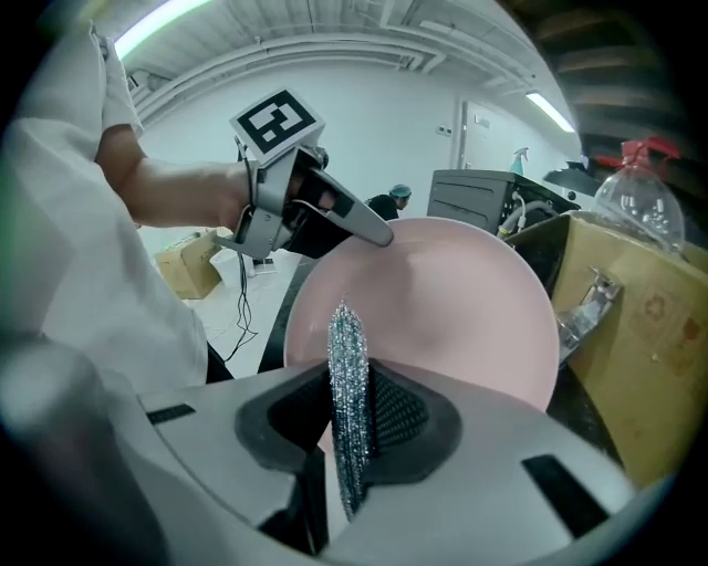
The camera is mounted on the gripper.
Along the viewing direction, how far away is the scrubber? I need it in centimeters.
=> 8.1 centimeters
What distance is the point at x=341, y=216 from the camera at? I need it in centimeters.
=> 15.0 centimeters
